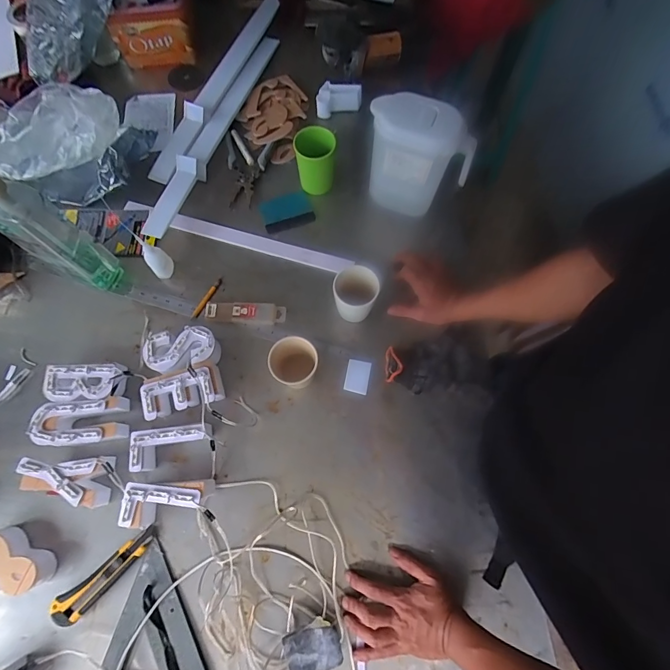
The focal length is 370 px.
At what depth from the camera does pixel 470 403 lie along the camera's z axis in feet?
1.976

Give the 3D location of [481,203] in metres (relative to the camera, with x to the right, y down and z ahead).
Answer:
(0.647, -0.581, 1.626)

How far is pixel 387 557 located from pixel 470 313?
39.6 centimetres

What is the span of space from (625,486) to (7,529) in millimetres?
783

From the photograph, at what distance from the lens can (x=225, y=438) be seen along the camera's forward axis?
0.598 meters

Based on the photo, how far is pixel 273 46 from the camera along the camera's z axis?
3.098 feet

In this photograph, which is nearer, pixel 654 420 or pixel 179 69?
pixel 654 420

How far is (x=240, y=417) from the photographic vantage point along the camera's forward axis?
61.3 cm

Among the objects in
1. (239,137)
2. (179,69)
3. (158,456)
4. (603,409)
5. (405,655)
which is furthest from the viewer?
(179,69)

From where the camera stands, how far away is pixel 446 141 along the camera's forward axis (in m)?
0.572

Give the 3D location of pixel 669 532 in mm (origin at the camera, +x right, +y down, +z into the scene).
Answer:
(190, 112, 209)

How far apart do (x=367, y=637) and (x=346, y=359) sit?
0.389m

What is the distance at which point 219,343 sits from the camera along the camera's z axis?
64.7 cm

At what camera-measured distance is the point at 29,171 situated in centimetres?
74.5

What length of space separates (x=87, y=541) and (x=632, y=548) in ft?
2.230

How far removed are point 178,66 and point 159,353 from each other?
2.503ft

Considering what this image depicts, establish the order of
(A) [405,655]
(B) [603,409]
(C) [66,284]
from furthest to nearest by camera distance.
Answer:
1. (C) [66,284]
2. (A) [405,655]
3. (B) [603,409]

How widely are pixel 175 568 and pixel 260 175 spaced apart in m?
0.726

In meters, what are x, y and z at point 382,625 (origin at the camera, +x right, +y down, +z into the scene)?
(0.062, 0.381, 0.485)

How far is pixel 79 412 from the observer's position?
0.574 meters

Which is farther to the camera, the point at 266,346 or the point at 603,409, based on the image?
the point at 266,346

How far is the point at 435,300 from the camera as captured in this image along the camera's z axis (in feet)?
2.038
